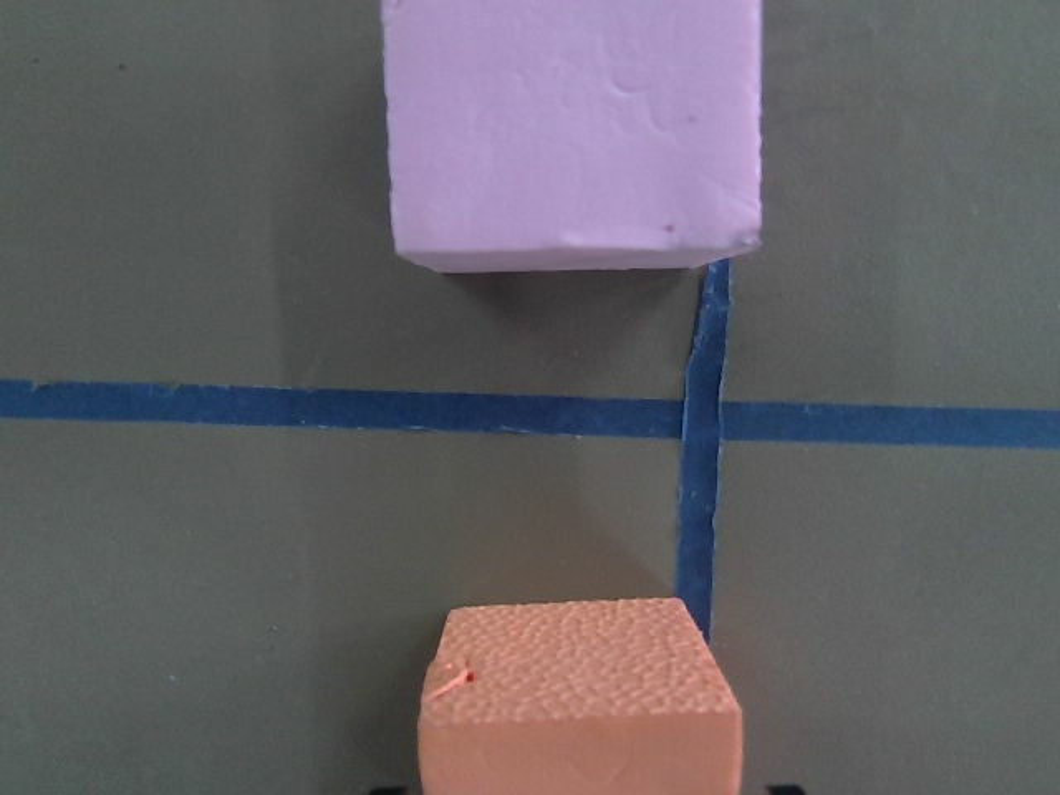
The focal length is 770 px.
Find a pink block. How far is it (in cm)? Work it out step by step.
Position in the image: (572, 133)
Endpoints: (390, 135), (759, 135)
Span in pixels = 759 - 390 = 369 px
True span ~ 6.1 cm
Depth = focal length * true span / span in pixels = 770 * 6.1 / 369 = 12.7 cm
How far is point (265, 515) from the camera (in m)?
0.194
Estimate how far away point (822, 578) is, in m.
0.195
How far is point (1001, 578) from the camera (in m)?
0.195
